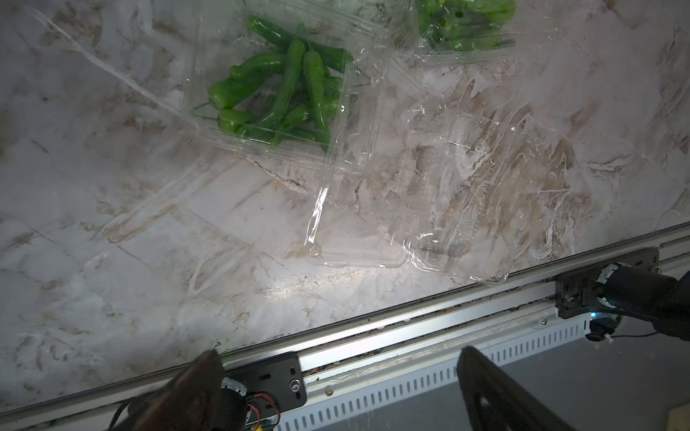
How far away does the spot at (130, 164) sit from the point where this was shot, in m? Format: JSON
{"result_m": 0.257}
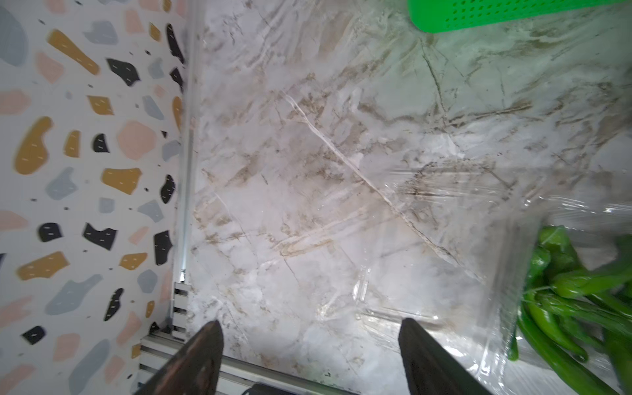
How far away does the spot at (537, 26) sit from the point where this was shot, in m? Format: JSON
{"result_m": 0.239}
